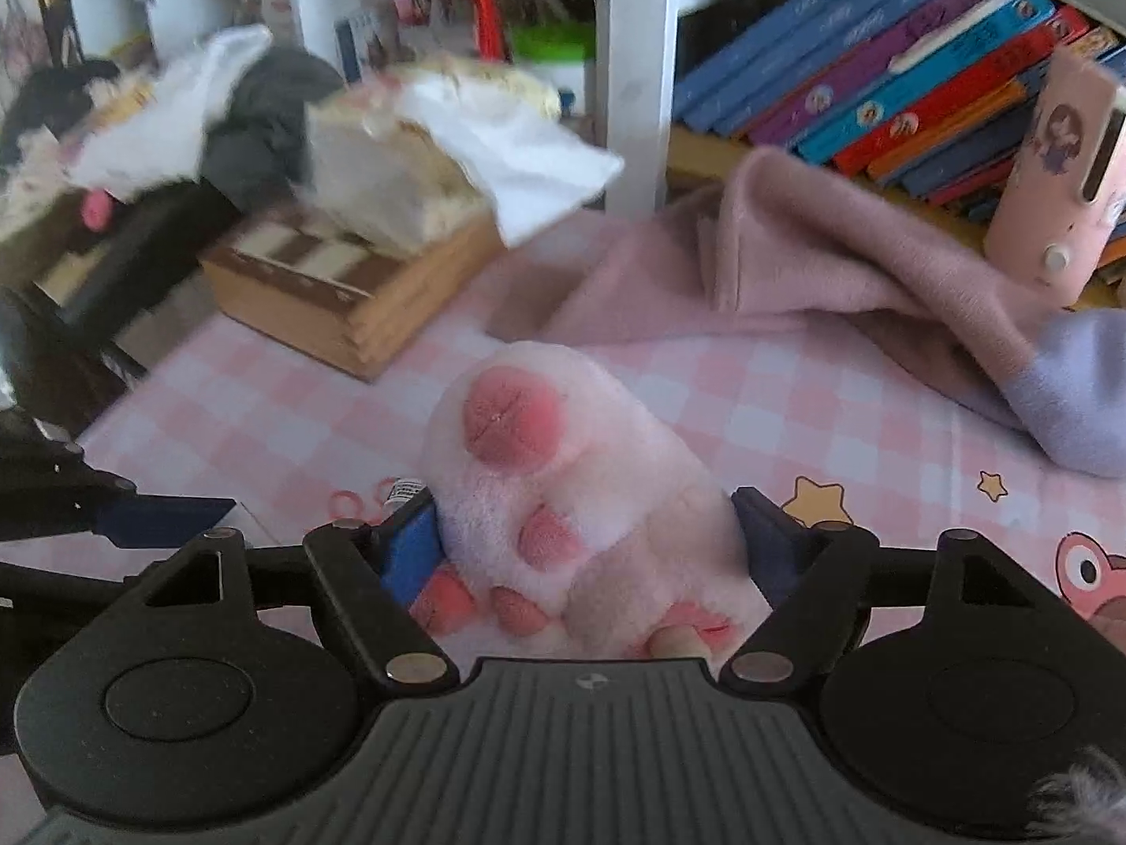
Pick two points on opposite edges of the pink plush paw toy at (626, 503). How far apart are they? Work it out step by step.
True span ≈ 6.2 cm
Endpoints: (430, 491), (733, 511)
Apparent span = √((733 - 430)² + (511 - 491)²) = 304 px
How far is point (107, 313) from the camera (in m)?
0.358
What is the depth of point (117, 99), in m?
0.449
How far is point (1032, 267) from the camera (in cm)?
29.8
